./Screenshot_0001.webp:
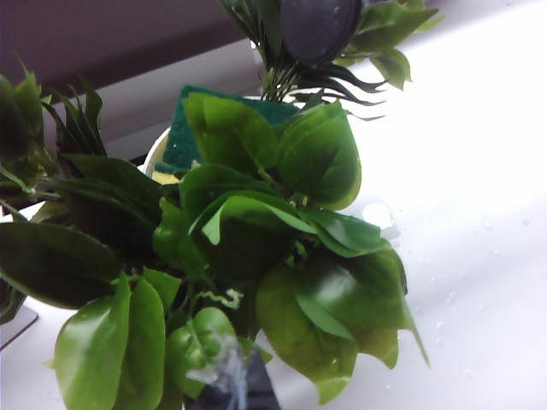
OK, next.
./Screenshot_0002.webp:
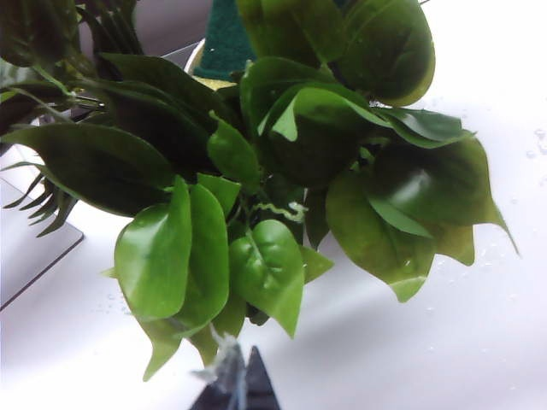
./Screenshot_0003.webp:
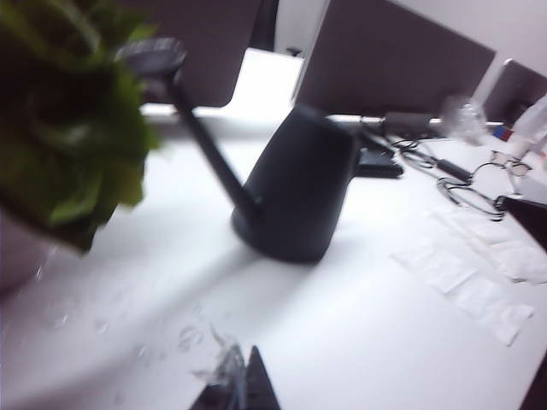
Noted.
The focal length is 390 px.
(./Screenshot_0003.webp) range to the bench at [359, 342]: 40.5 cm
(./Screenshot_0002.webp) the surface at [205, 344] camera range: 16.0 cm
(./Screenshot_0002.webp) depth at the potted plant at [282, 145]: 16.1 cm
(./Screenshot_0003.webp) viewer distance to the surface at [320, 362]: 36.5 cm
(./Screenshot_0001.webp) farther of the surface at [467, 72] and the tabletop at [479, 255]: the surface at [467, 72]
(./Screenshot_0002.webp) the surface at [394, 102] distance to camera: 18.2 cm
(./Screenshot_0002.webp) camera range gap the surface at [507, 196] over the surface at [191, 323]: 22.4 cm
